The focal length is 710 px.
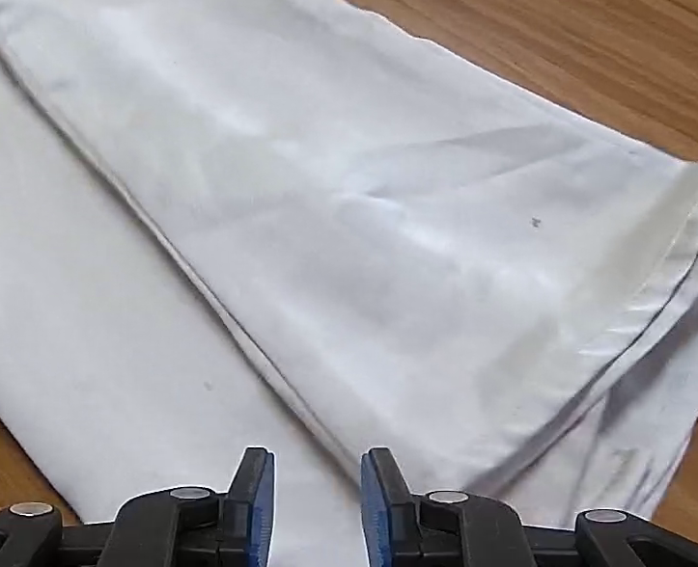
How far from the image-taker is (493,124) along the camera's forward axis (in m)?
0.284

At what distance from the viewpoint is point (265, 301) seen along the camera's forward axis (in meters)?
0.243

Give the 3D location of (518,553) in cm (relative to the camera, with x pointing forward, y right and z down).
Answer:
(7.8, 2.0, 3.1)

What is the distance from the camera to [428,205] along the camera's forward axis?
263mm

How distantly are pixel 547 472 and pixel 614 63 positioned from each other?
0.636 feet

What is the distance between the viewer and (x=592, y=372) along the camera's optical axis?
22.3cm

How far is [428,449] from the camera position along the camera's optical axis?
215 mm

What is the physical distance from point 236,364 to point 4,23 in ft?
0.733

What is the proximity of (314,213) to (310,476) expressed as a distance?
9.6 centimetres

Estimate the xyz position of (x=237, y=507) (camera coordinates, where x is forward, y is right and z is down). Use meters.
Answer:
(0.096, -0.015, 0.031)

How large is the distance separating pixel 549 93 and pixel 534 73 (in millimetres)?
12

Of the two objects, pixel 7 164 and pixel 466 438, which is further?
pixel 7 164

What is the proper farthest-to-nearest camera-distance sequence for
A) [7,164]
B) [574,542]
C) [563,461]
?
1. [7,164]
2. [563,461]
3. [574,542]

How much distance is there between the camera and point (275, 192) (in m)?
0.265

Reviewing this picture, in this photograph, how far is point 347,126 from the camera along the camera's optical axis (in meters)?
0.283

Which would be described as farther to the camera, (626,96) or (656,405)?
(626,96)

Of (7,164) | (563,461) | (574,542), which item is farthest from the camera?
(7,164)

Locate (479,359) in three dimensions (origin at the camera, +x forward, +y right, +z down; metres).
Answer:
(0.232, 0.042, 0.025)

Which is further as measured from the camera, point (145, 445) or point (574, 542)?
point (145, 445)

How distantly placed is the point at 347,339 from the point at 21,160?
6.16 inches

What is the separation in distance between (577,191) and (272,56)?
141 millimetres

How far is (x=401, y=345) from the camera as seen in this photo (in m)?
0.236

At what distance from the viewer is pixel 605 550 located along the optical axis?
7.8 centimetres
